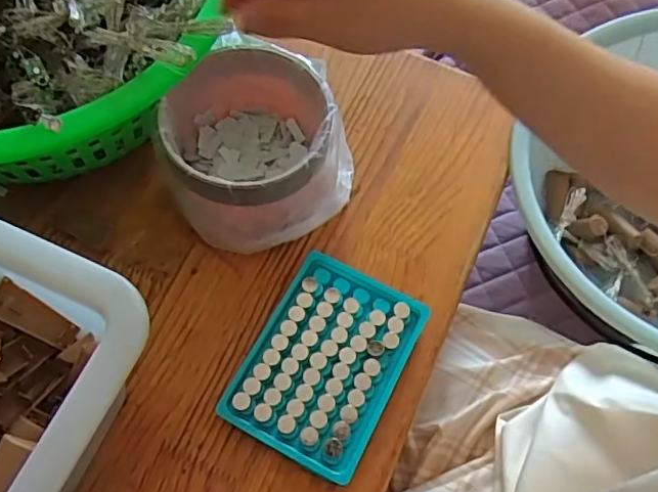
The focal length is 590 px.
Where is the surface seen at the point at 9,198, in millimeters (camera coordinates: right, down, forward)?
(-240, -35, 441)

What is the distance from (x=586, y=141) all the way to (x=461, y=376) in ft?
0.634

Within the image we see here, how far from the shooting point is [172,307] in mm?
416

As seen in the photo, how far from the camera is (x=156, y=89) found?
360 millimetres

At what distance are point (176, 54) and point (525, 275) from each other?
0.364 meters

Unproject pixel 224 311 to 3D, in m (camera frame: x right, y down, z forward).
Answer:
(-0.074, 0.046, 0.417)

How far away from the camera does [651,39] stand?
54.0 cm

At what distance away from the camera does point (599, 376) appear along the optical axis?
1.366 feet

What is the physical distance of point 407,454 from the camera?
43.4 centimetres

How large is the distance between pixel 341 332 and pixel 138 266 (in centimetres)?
15.5

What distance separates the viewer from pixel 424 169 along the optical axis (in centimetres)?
47.8

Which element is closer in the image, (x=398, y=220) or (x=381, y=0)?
(x=381, y=0)

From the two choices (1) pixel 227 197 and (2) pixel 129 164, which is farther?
(2) pixel 129 164

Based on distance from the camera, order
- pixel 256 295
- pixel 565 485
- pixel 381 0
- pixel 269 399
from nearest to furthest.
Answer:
pixel 381 0
pixel 565 485
pixel 269 399
pixel 256 295

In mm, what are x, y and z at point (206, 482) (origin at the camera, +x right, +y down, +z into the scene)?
(-77, 148, 366)

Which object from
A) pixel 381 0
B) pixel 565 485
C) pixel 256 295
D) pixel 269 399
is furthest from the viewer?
pixel 256 295

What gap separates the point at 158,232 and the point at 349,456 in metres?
0.211

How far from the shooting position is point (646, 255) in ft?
1.750

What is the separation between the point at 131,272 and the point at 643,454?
1.141 ft

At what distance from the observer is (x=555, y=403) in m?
0.393

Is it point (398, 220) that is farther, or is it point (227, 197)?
point (398, 220)

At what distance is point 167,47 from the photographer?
1.136 feet

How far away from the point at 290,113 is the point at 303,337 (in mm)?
175
